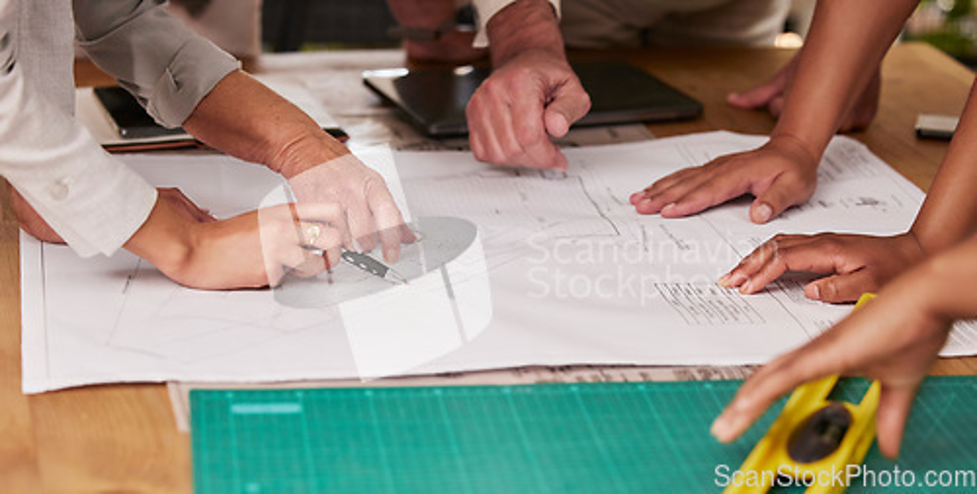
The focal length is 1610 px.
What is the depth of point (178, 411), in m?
1.04
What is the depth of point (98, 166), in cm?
111.2
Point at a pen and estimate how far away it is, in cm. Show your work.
Location: (372, 266)
Edge pixels: (342, 252), (405, 282)
Size in the image = sqrt((405 - 342)^2 + (282 - 252)^2) = 70 px
Real size ≈ 5.2 cm
Depth = focal length * real size / size in the image = 1610 * 5.2 / 70 = 119.6 cm
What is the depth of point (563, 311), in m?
1.15
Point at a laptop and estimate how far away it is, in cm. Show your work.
Location: (598, 81)
Edge pixels: (364, 81), (700, 104)
Size in the image = sqrt((700 - 364)^2 + (104 - 81)^2) = 337 px
Real size ≈ 33.9 cm
Depth = focal length * real size / size in the image = 1610 * 33.9 / 337 = 162.0 cm
